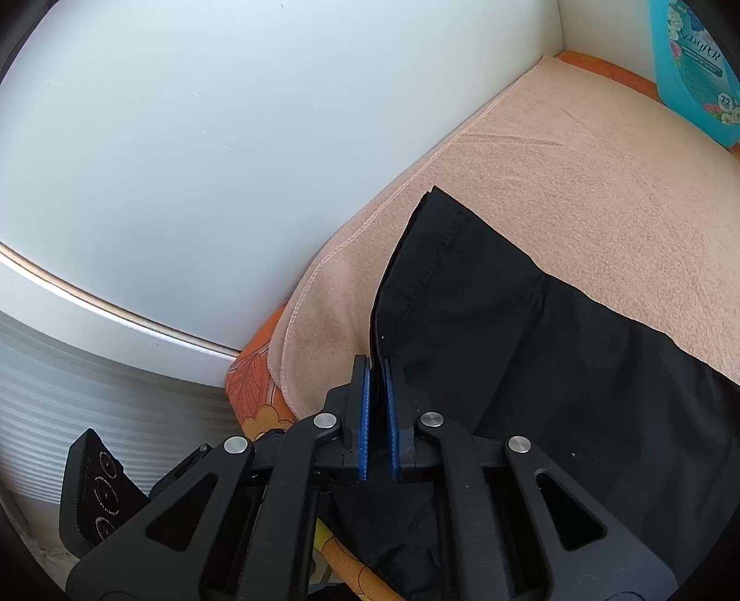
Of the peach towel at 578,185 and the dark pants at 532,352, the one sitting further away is the peach towel.
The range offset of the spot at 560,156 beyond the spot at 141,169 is 84 millimetres.
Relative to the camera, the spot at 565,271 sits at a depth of 166 millimetres.
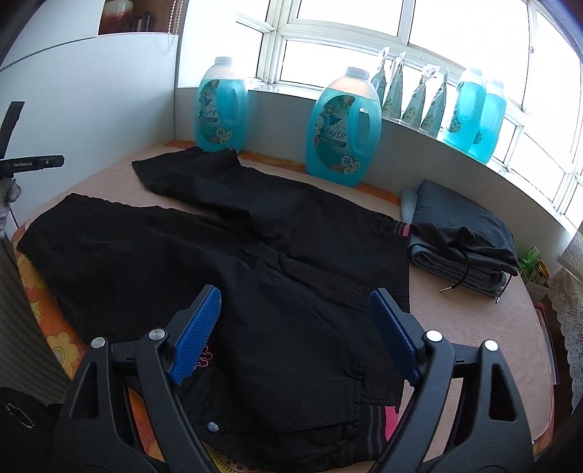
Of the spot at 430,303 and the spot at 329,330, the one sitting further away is the spot at 430,303.
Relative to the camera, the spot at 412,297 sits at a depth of 280 millimetres.
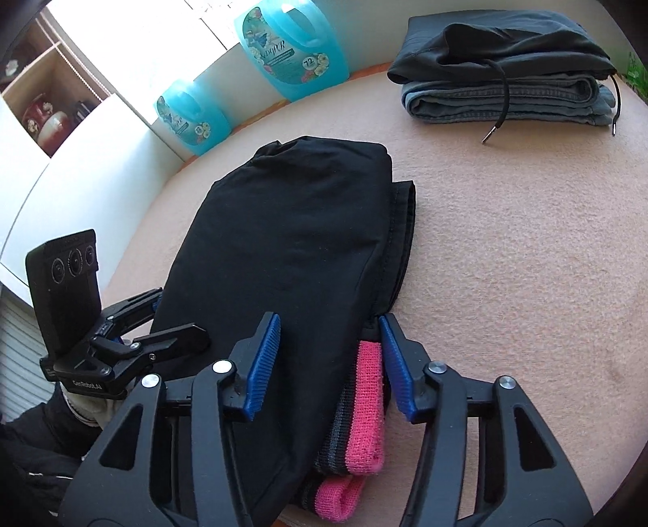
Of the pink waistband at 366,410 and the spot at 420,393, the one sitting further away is the pink waistband at 366,410.
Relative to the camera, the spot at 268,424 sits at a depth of 102 millimetres.
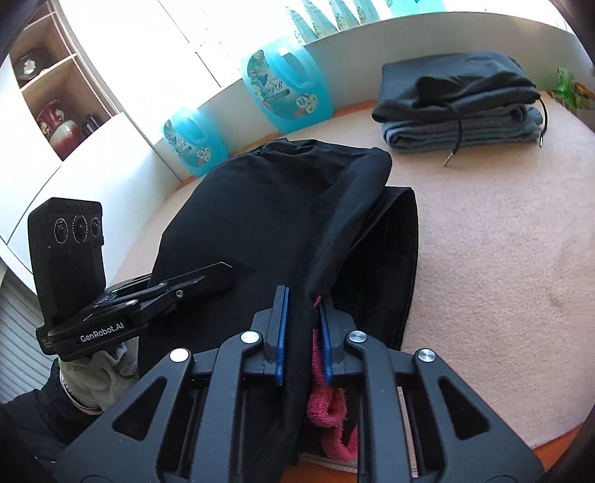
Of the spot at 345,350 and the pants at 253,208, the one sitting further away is the pants at 253,208.
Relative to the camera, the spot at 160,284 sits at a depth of 132 millimetres.
